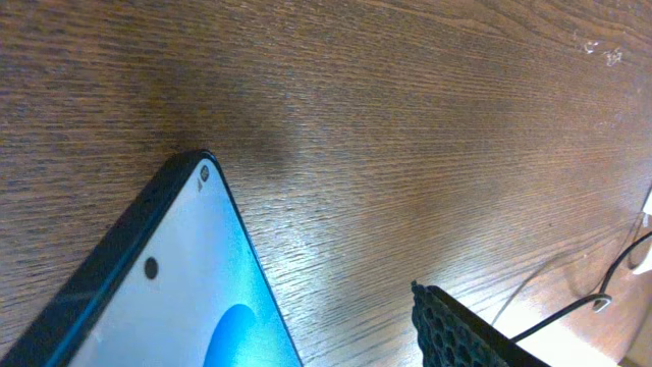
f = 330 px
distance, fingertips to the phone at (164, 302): 5 cm
